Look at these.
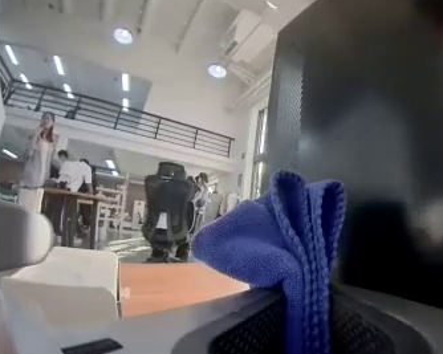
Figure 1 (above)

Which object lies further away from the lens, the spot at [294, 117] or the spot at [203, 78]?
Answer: the spot at [203, 78]
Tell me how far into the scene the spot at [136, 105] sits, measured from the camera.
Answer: 22.2 feet
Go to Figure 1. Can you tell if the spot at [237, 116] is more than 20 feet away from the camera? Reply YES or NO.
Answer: YES
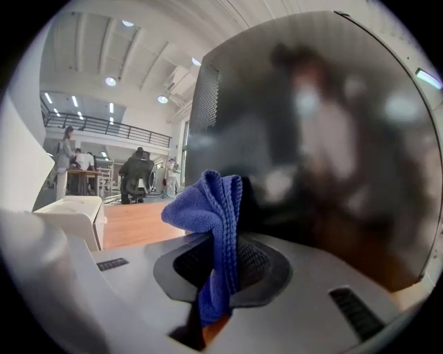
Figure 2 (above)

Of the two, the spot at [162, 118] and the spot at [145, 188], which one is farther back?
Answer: the spot at [162, 118]
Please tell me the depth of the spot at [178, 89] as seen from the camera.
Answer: 13.1 feet
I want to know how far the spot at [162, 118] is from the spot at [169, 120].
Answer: 1.8 feet
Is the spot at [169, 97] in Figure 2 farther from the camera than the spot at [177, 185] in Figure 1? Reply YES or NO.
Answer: YES
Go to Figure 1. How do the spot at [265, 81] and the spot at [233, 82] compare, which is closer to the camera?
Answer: the spot at [265, 81]
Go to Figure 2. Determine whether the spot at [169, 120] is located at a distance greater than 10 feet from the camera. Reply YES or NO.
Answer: YES
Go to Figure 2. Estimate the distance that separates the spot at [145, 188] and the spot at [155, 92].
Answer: 20.4 feet
